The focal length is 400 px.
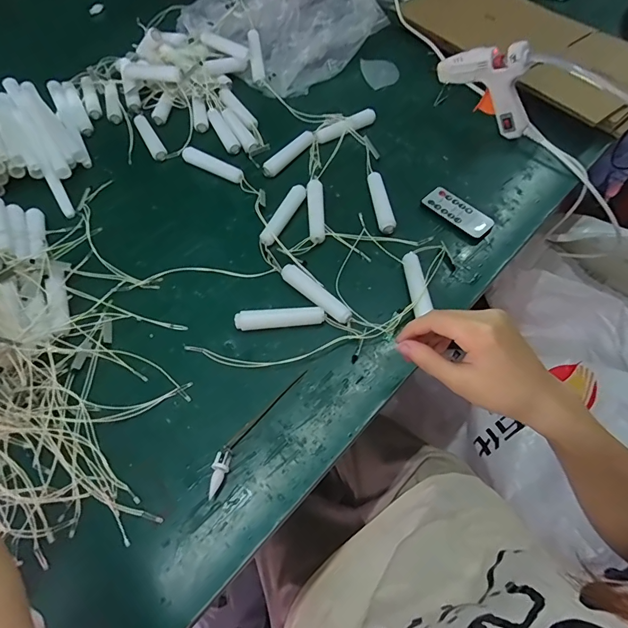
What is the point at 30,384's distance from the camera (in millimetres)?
375

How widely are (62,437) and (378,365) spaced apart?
0.299m

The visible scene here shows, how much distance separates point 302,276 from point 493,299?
0.447 metres

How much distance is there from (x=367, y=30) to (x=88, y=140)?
1.477 feet

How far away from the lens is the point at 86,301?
433mm

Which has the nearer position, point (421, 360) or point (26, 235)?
point (421, 360)

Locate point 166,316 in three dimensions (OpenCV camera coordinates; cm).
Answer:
(-15.6, 0.3, 42.7)

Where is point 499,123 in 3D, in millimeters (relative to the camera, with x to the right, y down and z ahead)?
(255, -263, 558)

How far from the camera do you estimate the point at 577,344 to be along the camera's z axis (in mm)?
687

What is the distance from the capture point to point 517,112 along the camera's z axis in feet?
1.756

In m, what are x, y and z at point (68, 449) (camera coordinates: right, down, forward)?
(-0.219, 0.121, 0.361)

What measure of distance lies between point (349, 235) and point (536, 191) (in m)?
0.254

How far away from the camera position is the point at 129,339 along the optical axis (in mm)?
413

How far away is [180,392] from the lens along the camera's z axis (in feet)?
1.256

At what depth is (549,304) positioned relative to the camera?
0.675m

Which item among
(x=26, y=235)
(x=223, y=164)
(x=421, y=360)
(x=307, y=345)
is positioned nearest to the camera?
(x=421, y=360)

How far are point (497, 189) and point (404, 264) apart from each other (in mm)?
183

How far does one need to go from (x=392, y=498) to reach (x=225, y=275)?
1.283 ft

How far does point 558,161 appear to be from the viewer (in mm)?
549

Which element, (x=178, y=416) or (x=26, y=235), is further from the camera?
(x=26, y=235)

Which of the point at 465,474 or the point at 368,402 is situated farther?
the point at 465,474

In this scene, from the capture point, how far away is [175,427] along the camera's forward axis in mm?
371

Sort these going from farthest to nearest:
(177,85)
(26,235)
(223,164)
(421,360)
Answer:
(177,85), (223,164), (26,235), (421,360)
